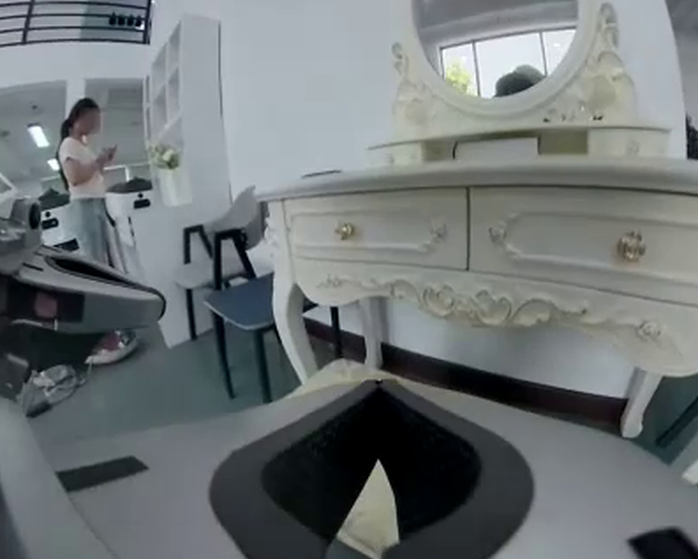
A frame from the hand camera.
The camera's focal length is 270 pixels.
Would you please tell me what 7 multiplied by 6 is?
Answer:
42
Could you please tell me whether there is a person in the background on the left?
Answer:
Yes, there is.
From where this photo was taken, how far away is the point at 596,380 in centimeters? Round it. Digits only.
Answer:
54
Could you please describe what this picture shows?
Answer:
An ornate cream dressing table with a mirror stands against a white wall, with chairs beside it, a person standing in the background on the left, and grey and black robot parts in the foreground.
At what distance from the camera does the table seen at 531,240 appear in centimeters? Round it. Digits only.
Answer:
25
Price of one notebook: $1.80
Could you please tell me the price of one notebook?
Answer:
$1.80
